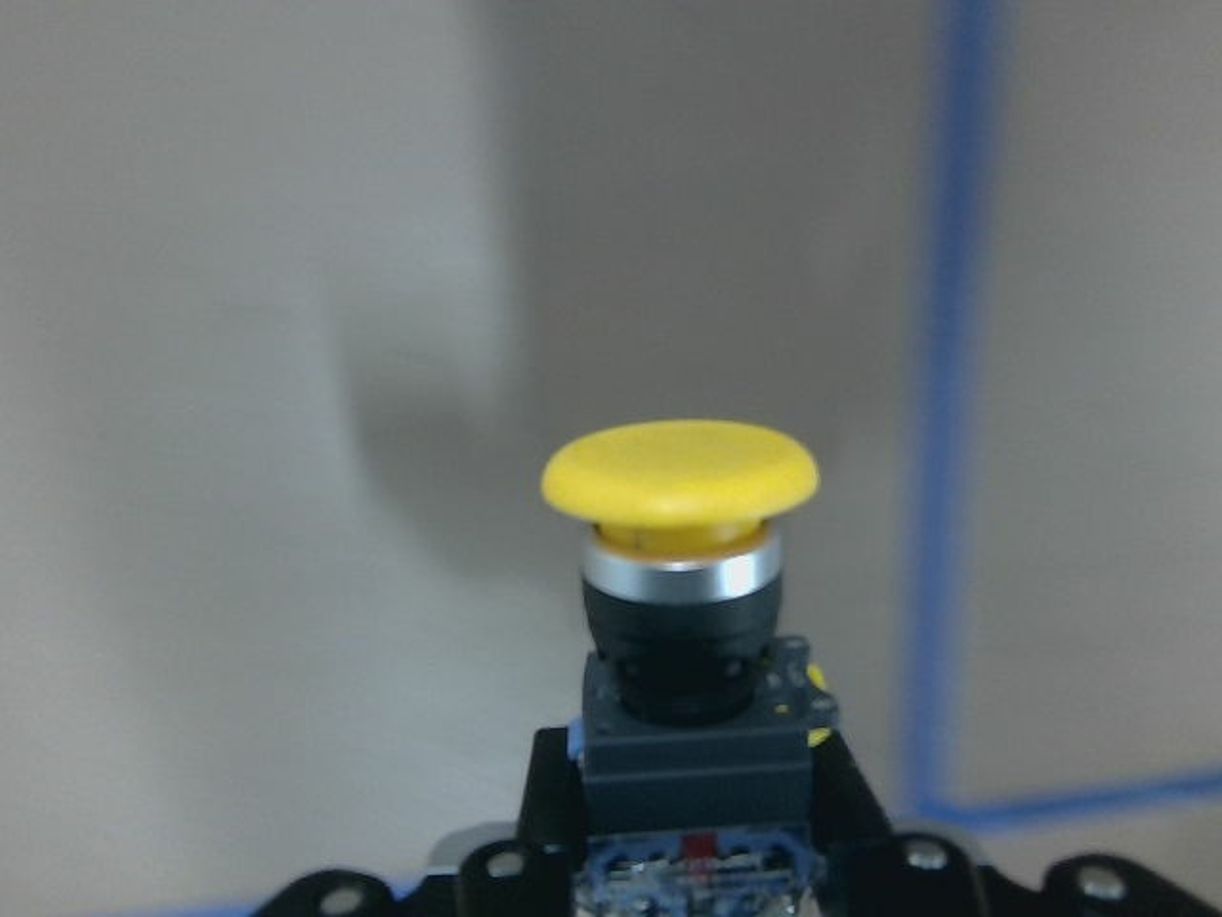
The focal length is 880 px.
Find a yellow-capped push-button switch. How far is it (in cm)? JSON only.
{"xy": [676, 488], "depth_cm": 13.4}
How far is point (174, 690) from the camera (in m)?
0.25
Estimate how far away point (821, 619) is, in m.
0.26
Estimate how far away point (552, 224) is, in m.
0.22
